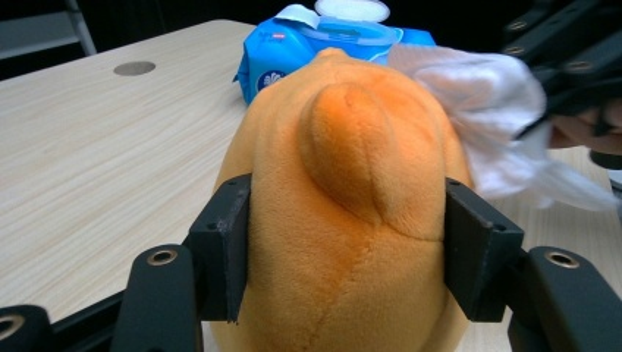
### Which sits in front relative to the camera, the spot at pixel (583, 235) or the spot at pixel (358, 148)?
The spot at pixel (358, 148) is closest.

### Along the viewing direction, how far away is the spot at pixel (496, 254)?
I'd say 6.8 cm.

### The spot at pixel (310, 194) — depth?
I'd estimate 7.8 cm.

